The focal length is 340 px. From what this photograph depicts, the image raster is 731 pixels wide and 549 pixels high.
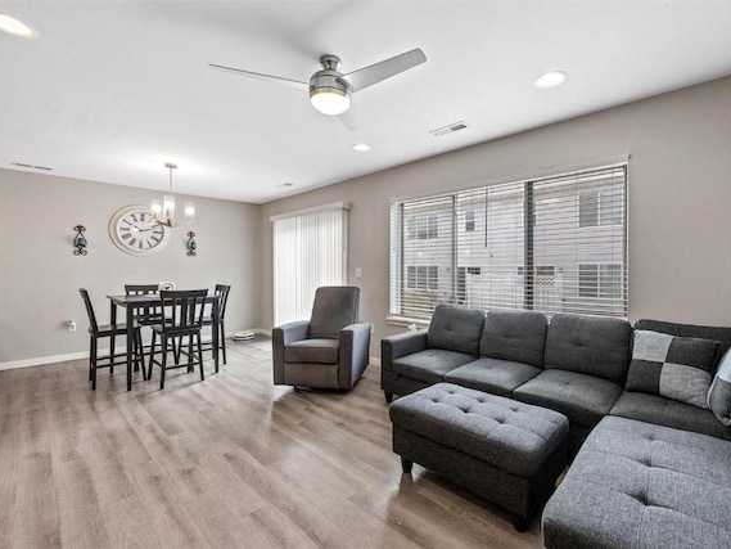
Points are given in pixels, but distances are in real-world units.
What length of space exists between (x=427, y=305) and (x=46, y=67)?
11.4 feet

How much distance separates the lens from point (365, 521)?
65.8 inches

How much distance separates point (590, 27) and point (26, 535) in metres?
3.64

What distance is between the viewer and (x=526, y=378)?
235 centimetres

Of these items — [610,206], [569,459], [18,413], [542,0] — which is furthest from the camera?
[18,413]

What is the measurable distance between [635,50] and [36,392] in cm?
558

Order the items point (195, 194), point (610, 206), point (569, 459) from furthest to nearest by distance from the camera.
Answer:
point (195, 194)
point (610, 206)
point (569, 459)

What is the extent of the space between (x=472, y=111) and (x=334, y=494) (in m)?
2.76

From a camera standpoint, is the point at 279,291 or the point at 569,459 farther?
the point at 279,291

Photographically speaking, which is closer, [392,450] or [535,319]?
[392,450]

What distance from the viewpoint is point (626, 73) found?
2034mm

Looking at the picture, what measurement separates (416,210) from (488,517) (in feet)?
9.76

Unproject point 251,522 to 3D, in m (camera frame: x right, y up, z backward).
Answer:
(-0.55, -1.21, -1.70)

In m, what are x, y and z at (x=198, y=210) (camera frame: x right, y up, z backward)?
(-2.72, 1.06, -5.78)

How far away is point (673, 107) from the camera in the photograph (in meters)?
2.22

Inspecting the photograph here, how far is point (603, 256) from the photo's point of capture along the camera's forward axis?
258 centimetres

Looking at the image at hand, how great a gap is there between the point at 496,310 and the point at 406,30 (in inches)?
87.0

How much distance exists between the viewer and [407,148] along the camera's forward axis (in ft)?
11.3

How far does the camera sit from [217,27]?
1.77 metres

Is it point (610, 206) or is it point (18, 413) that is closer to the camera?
point (610, 206)

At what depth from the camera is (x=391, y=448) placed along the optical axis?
7.72 ft

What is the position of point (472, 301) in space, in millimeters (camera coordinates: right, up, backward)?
(1094, -275, -3405)

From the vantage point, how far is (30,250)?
452 cm
